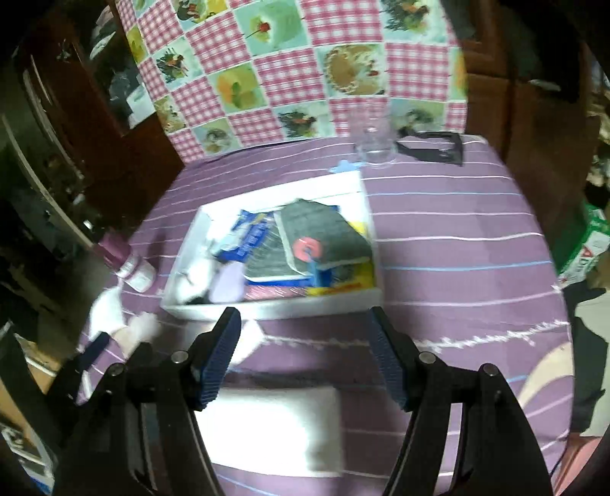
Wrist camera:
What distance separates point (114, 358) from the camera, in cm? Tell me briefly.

The distance between the lens and point (114, 358) is 27.3 centimetres.

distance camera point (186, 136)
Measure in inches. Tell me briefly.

In camera coordinates, point (186, 136) has a depth of 21.4 inches.

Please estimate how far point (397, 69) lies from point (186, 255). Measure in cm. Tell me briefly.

A straight line from point (397, 69) to point (186, 255) would be 47.9 centimetres long.

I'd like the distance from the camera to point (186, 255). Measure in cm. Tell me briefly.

Measured from the camera, point (186, 255) is 32.5 centimetres away.

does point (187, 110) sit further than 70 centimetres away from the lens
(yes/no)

no

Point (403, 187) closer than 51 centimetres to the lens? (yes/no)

yes

